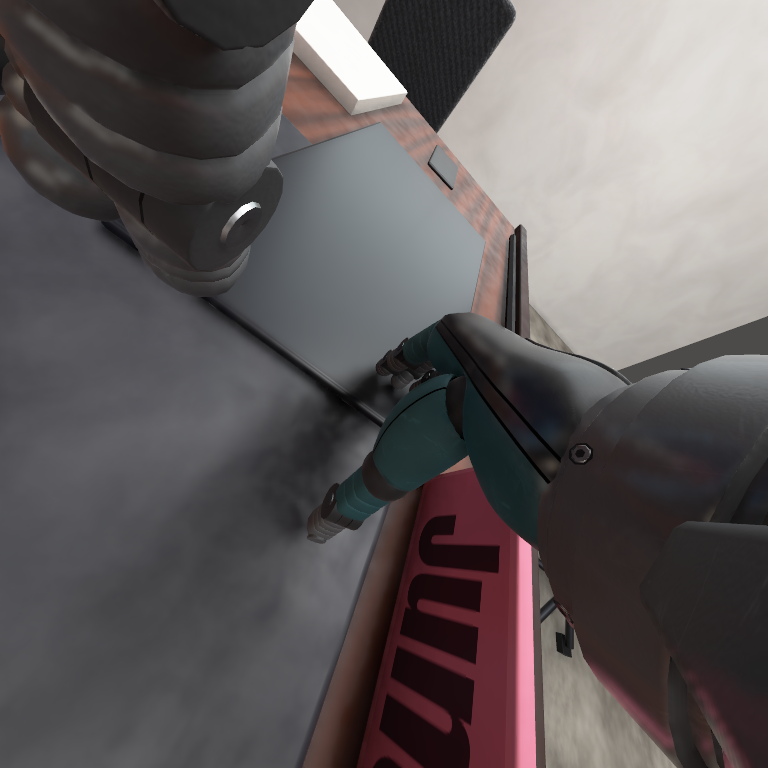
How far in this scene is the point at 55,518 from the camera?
0.356ft

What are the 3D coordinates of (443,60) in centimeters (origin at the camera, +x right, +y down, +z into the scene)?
(26.6, -144.7, 125.2)

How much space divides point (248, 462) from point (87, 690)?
9.0 cm

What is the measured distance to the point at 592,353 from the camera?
3.229 meters

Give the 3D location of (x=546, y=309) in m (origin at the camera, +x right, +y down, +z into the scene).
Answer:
(1.765, -0.809, 3.039)

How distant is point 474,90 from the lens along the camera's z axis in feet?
6.797

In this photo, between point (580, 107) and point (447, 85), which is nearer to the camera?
point (447, 85)

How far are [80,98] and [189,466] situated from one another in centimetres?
15.7

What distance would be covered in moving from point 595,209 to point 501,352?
3182 mm

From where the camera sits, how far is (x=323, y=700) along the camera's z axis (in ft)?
0.444

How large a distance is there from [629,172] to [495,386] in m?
3.179

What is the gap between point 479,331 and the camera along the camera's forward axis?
101 mm

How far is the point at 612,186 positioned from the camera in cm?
220.2

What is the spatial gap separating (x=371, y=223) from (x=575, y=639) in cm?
201.9

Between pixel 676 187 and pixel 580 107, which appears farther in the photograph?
pixel 676 187

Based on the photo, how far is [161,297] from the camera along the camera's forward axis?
0.534ft

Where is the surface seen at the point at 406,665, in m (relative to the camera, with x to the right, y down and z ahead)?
(0.012, 0.155, 0.154)

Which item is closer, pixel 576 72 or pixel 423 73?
pixel 423 73

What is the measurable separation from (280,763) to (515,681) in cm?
10.4

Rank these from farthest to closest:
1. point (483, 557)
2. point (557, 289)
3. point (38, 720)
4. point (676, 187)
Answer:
point (557, 289) > point (676, 187) > point (483, 557) > point (38, 720)

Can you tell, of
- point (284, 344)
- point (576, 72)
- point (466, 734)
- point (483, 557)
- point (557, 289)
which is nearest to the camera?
point (466, 734)

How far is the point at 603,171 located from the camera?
2.159 m

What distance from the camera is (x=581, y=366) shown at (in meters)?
0.067
